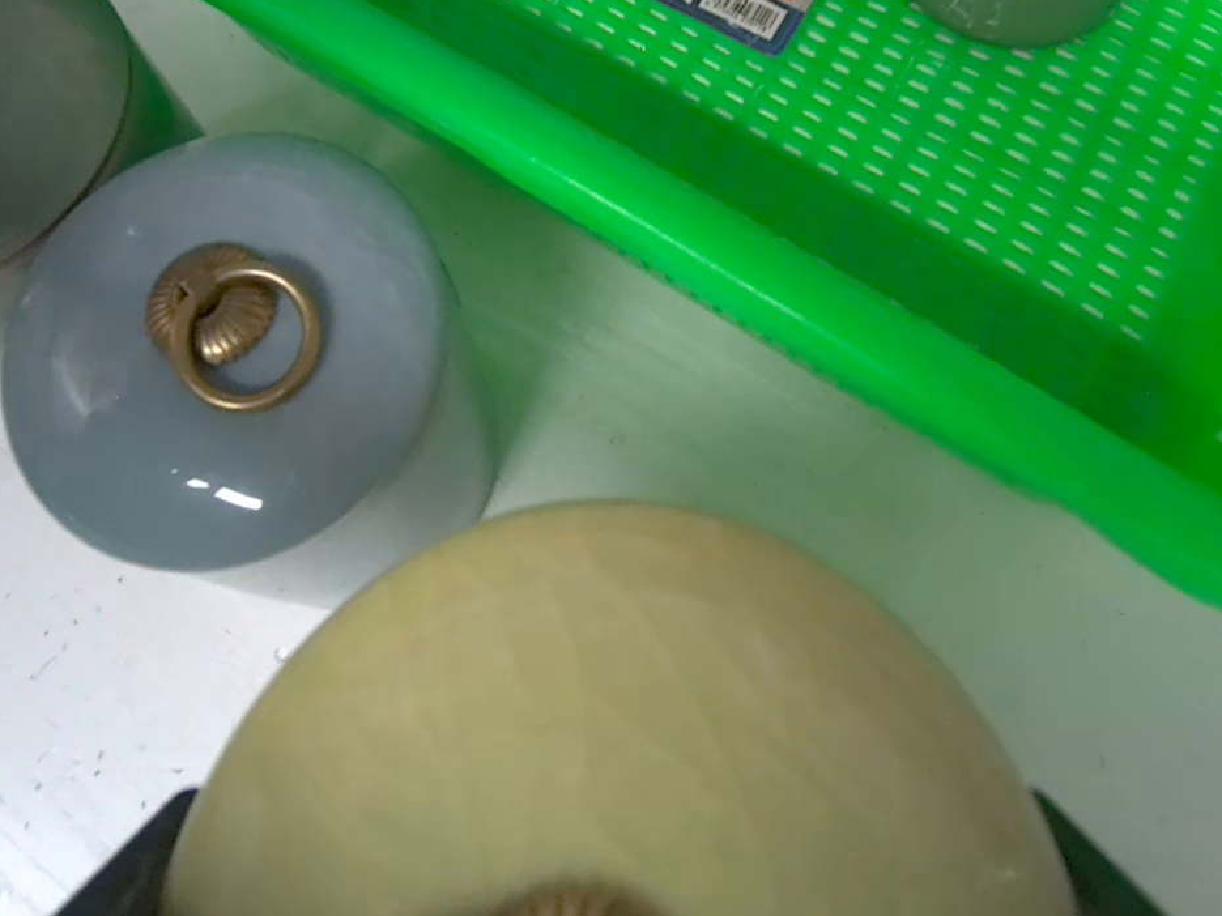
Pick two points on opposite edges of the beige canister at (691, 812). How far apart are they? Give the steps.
Physical span ≈ 7.4 cm
Opposite edges: (191, 812), (1040, 812)
Apparent span = 1040 - 191 = 849 px
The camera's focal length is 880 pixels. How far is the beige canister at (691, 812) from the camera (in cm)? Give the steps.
Distance from the camera = focal length × physical span / apparent span = 880 × 7.4 / 849 = 7.7 cm
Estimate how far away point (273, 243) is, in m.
0.16
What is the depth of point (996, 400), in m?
0.14
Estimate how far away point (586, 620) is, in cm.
7.7
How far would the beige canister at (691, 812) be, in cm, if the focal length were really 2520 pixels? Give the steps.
Distance from the camera = focal length × physical span / apparent span = 2520 × 7.4 / 849 = 22.0 cm
